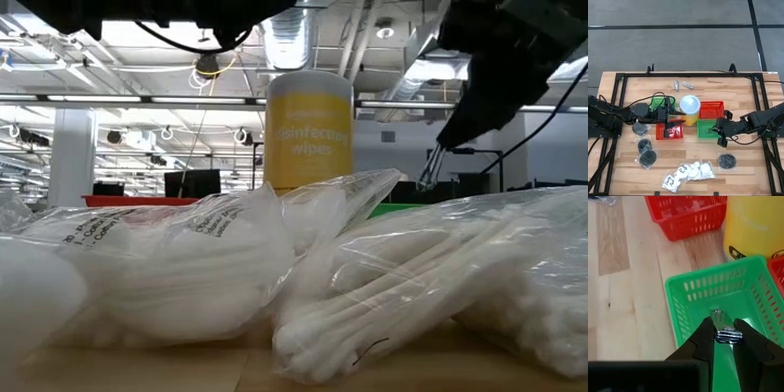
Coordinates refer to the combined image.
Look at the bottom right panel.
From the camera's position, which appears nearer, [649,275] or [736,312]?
[736,312]

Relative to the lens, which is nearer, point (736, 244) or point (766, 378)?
point (766, 378)

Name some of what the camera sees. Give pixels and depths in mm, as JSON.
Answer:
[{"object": "green basket", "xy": [695, 294], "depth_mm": 219}]

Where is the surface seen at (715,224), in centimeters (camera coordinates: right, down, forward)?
(4.5, -10.7, 26.7)

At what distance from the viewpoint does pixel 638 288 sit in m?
0.256

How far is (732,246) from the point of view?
214mm

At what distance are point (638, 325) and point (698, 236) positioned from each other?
6.38 inches

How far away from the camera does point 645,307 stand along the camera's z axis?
243 millimetres

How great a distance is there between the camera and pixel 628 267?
0.272 metres

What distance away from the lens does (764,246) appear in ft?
0.581

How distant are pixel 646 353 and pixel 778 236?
19.6 centimetres

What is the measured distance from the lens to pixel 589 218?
1.056ft

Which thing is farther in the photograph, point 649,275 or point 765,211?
point 649,275

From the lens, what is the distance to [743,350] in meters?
0.077

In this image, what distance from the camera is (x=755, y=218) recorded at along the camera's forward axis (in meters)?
0.154

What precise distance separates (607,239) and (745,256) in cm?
22.2

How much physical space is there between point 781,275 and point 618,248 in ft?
0.797

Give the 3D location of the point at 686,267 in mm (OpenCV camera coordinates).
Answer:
(2, -38, 260)
